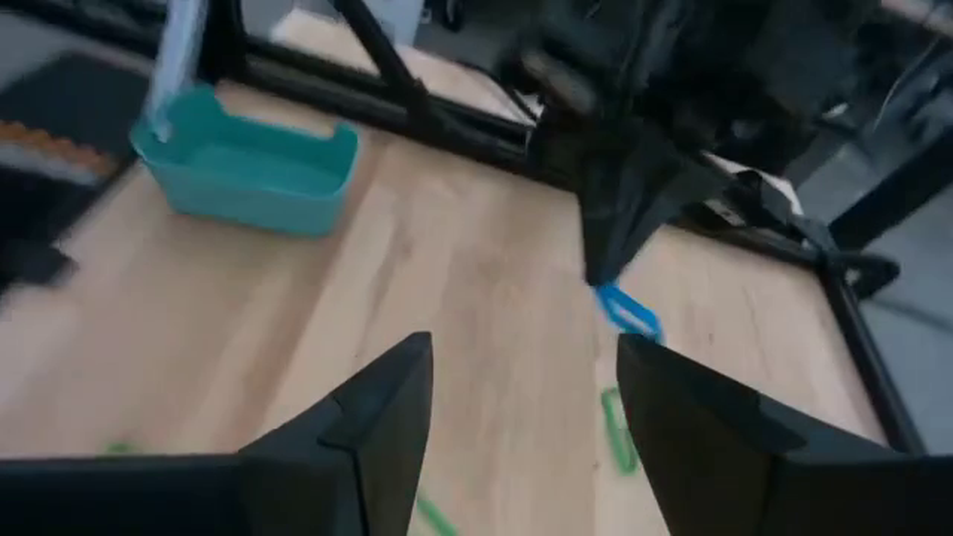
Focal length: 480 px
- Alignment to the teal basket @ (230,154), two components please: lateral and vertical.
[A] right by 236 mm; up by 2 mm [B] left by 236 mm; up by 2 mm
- B
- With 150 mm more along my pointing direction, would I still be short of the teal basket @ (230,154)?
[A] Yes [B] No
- A
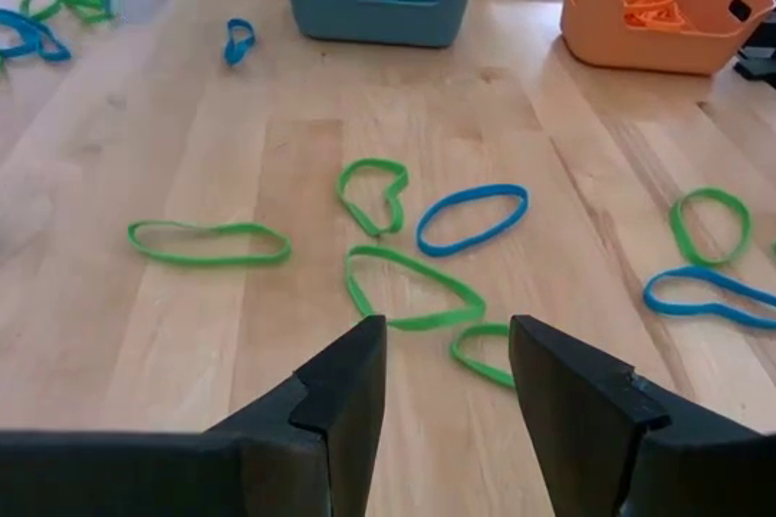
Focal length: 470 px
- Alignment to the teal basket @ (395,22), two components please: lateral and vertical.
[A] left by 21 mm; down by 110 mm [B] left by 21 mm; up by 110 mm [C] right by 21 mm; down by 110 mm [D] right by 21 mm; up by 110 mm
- B
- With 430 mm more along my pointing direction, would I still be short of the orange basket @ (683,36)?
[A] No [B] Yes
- A
